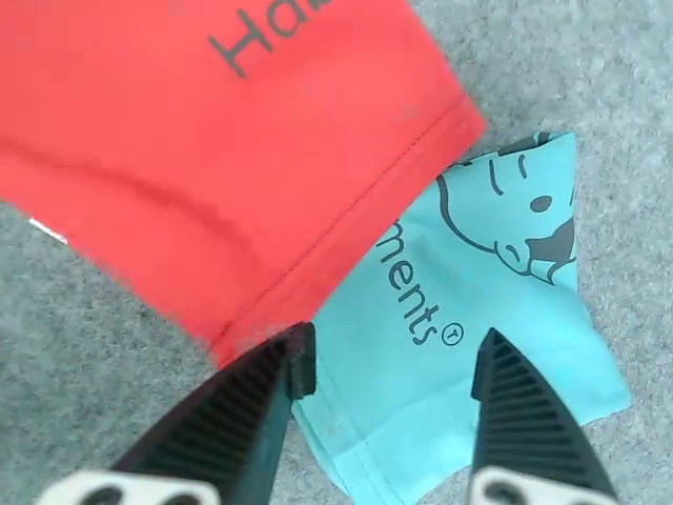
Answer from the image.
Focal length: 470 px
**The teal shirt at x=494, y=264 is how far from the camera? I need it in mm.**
226 mm

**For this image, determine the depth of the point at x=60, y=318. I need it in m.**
0.180 m

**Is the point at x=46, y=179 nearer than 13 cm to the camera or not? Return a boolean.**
false

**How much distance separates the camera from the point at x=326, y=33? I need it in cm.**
17.7 cm

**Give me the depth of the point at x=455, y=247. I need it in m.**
0.216 m

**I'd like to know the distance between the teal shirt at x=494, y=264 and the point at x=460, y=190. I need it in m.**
0.044 m

